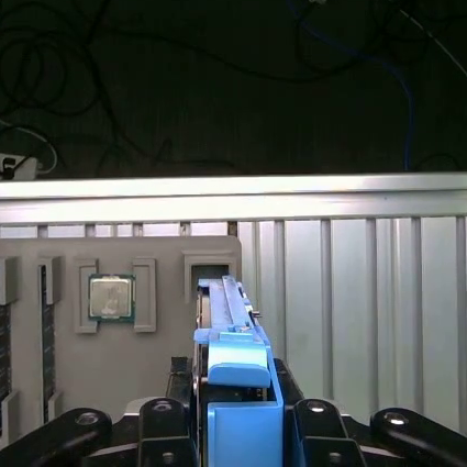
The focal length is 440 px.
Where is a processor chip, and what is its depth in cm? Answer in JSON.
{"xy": [110, 296], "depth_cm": 34.5}
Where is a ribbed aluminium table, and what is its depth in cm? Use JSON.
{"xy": [426, 314], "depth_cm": 37.7}
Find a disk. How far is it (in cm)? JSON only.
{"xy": [234, 362], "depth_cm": 12.1}
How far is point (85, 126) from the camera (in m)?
1.201
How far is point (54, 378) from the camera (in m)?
0.352
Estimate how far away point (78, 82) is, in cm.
119.9
